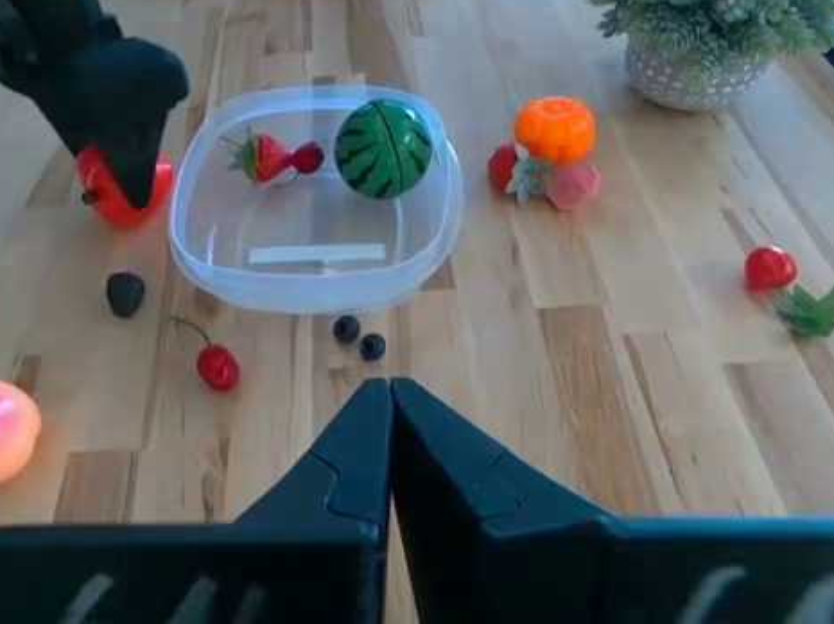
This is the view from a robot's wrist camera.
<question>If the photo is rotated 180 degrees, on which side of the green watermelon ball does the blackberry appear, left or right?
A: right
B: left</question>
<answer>A</answer>
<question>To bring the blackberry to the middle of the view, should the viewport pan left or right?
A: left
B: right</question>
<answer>A</answer>
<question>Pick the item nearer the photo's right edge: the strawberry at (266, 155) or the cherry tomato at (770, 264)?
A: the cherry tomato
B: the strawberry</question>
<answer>A</answer>
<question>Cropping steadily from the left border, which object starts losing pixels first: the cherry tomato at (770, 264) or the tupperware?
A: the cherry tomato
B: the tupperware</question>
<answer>B</answer>
